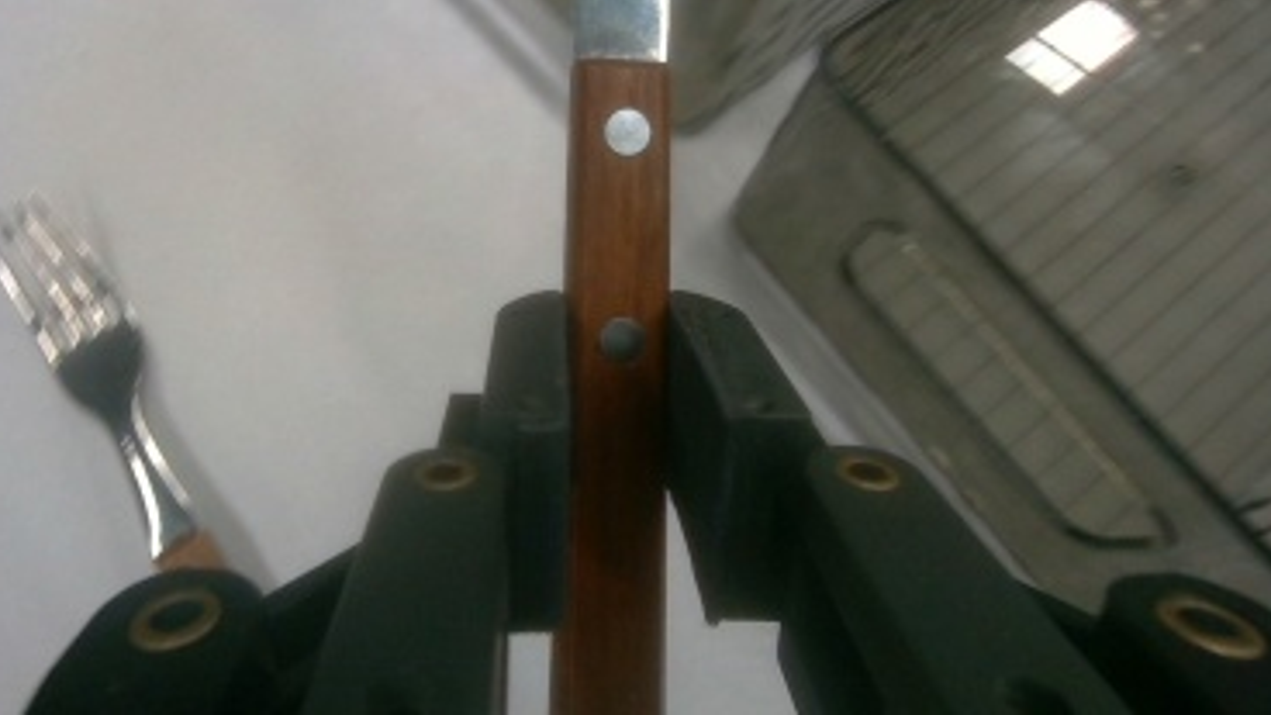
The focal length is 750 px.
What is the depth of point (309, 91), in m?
0.236
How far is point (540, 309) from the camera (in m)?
0.091
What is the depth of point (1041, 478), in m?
0.166
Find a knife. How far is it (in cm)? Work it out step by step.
Location: (616, 240)
Edges: (568, 299), (664, 301)
Apparent size = √((664 - 568)² + (301 - 299)²) = 96 px
Actual size ≈ 1.1 cm
Distance = focal length · actual size / apparent size = 750 · 1.1 / 96 = 8.6 cm
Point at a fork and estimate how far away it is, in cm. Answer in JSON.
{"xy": [77, 316], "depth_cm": 21.0}
